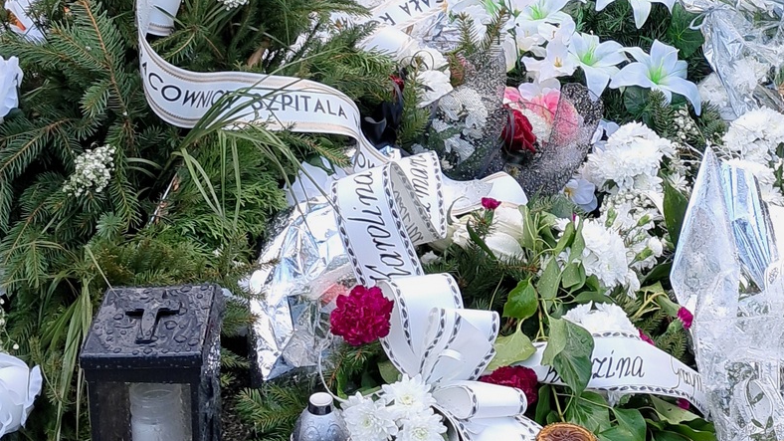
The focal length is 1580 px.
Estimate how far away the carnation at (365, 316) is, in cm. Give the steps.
Edges: (330, 317), (391, 317)
Physical span ≈ 7.1 cm
Span in pixels = 391 − 330 = 61 px
Depth = focal length × physical span / span in pixels = 1580 × 7.1 / 61 = 183.9 cm
